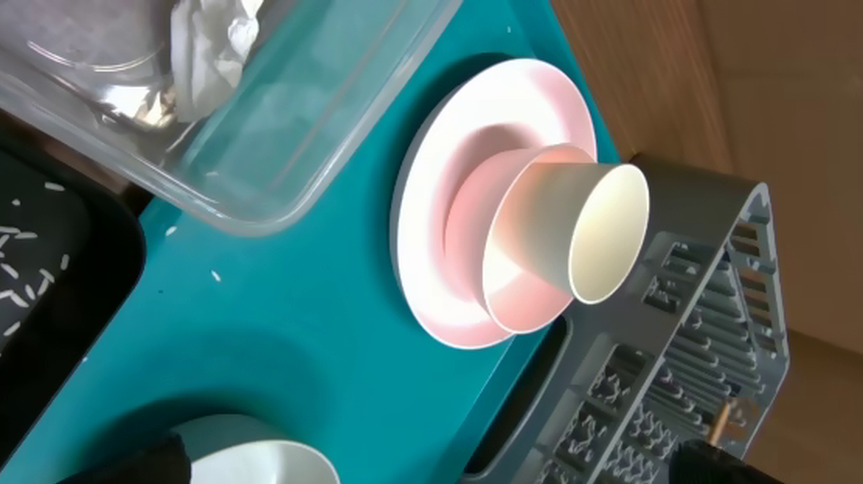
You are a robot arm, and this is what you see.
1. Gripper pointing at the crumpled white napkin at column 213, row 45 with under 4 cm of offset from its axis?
Nope.
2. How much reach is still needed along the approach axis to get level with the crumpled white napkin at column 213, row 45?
11.7 cm or so.
